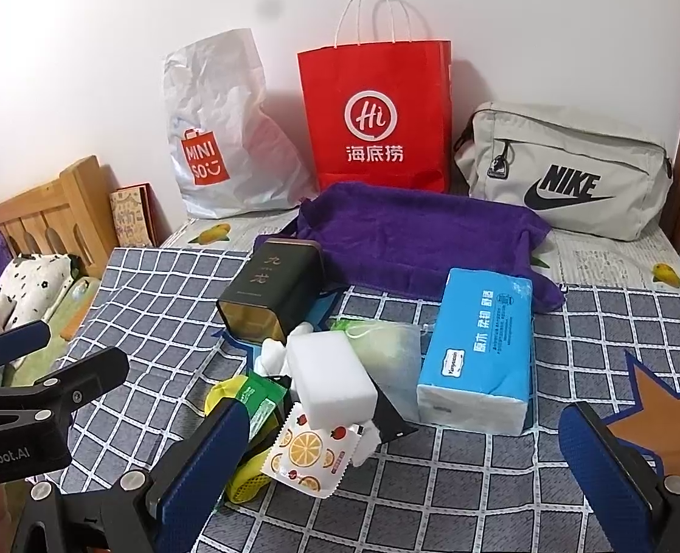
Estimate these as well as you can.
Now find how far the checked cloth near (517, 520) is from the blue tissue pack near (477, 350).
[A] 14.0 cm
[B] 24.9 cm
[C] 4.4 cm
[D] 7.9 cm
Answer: A
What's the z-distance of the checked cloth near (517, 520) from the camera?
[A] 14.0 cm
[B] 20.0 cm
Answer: B
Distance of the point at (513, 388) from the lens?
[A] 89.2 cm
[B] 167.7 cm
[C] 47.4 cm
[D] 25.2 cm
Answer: D
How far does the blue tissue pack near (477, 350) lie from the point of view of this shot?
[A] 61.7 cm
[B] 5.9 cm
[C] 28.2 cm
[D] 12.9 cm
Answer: C
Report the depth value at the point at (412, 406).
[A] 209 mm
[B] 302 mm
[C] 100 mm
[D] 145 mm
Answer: B
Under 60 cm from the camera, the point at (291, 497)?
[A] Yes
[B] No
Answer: A
